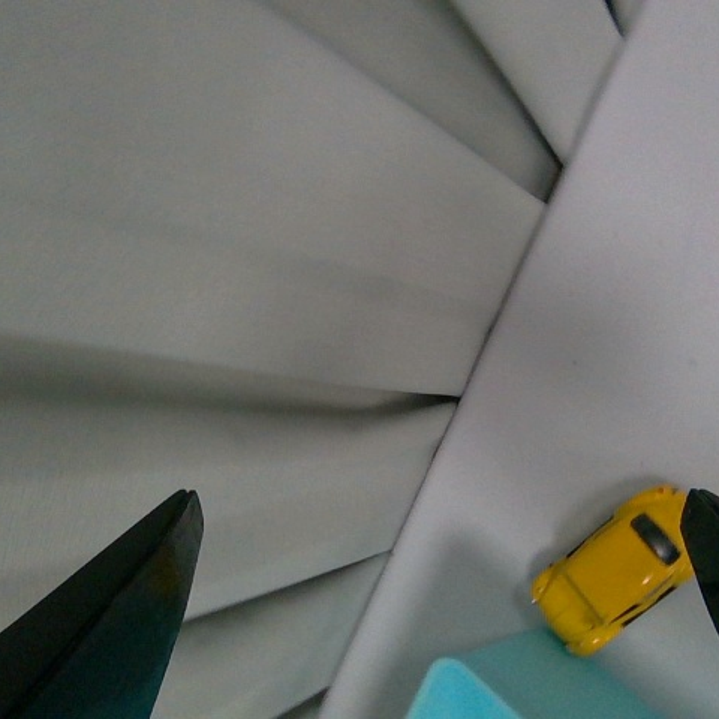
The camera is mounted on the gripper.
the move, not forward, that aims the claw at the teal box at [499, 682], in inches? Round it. 2in to the right; 8in down
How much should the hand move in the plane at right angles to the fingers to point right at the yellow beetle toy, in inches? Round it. 4in to the right; 7in down
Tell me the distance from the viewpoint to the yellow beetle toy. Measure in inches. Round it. 12in
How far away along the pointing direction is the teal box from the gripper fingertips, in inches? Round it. 3in
